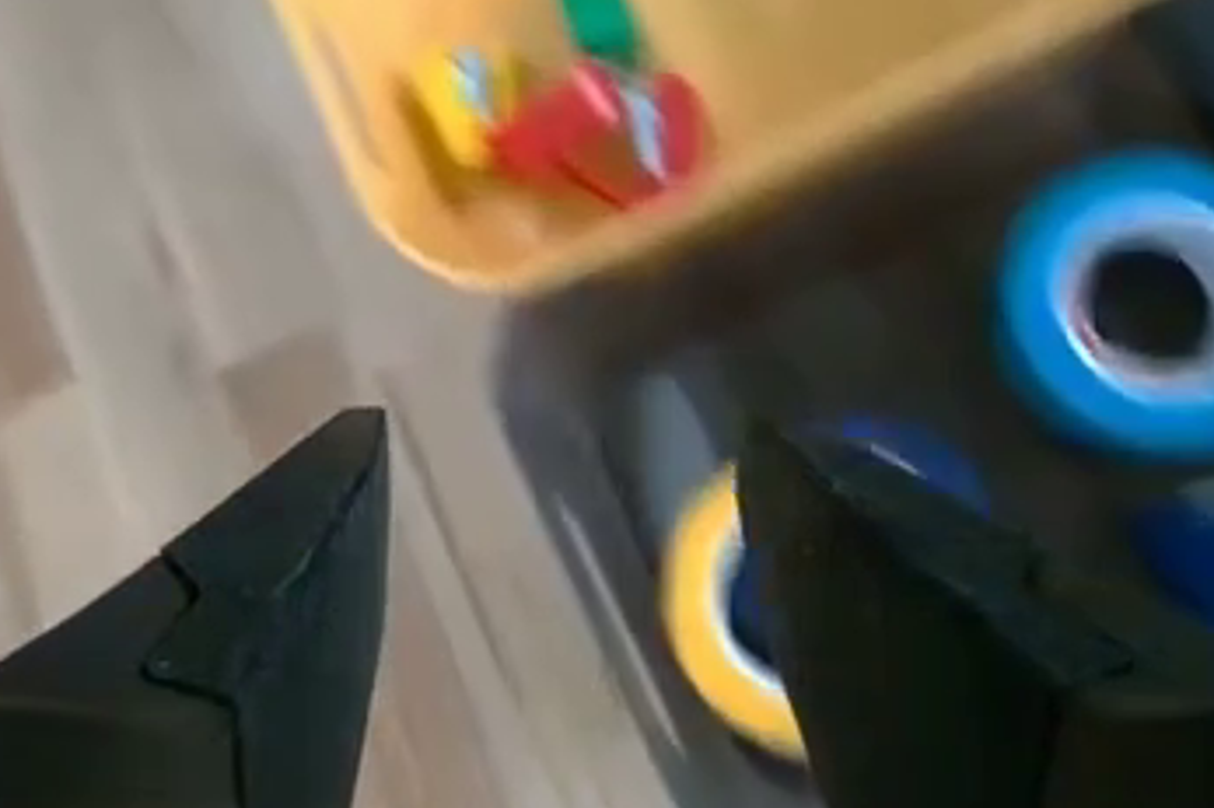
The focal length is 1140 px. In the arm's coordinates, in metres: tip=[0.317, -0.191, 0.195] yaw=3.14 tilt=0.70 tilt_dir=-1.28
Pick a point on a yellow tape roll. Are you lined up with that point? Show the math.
Yellow tape roll: pixel (743, 690)
Going straight down, the gripper lands at: (681, 536)
Gap right in the image ≈ 0.012 m
Gap up in the image ≈ -0.032 m
Image right, in the arm's axes = (cos(yaw), sin(yaw)) = (cos(3.14), sin(3.14)) = (-1.000, 0.002)
Image up, in the arm's axes = (-sin(yaw), cos(yaw)) = (-0.002, -1.000)
Move = gap right × image right + gap up × image up = 0.012 × (-1.000, 0.002) + (-0.032) × (-0.002, -1.000) = (-0.012, 0.032) m
Goal = tip + move = (0.317, -0.191) + (-0.012, 0.032) = (0.305, -0.159) m
Distance to move = √((-0.012)² + 0.032²) = 0.034 m
Lined up (within 0.02 m)? 0.034 ≥ 0.02, so no
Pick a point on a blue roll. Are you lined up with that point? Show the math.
Blue roll: pixel (1201, 407)
Going straight down, the gripper lands at: (681, 536)
Gap right in the image ≈ 0.108 m
Gap up in the image ≈ 0.024 m
Image right, in the arm's axes = (cos(yaw), sin(yaw)) = (cos(3.14), sin(3.14)) = (-1.000, 0.002)
Image up, in the arm's axes = (-sin(yaw), cos(yaw)) = (-0.002, -1.000)
Move = gap right × image right + gap up × image up = 0.108 × (-1.000, 0.002) + 0.024 × (-0.002, -1.000) = (-0.108, -0.024) m
Goal = tip + move = (0.317, -0.191) + (-0.108, -0.024) = (0.209, -0.215) m
Distance to move = √((-0.108)² + (-0.024)²) = 0.111 m
Lined up (within 0.02 m)? 0.111 ≥ 0.02, so no
